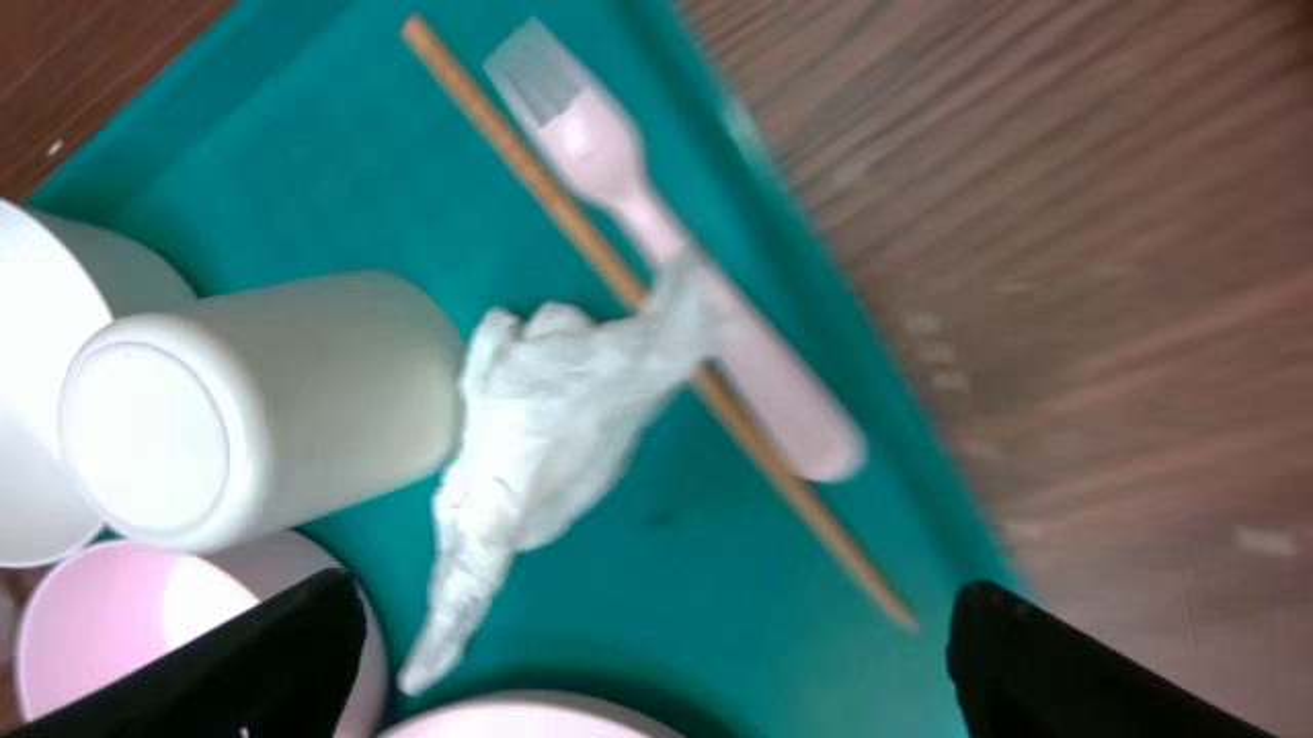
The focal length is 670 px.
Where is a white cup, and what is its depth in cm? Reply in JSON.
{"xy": [261, 402], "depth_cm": 14.8}
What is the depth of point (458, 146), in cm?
21.5
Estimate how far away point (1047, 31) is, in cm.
18.1
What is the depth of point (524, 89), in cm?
20.3
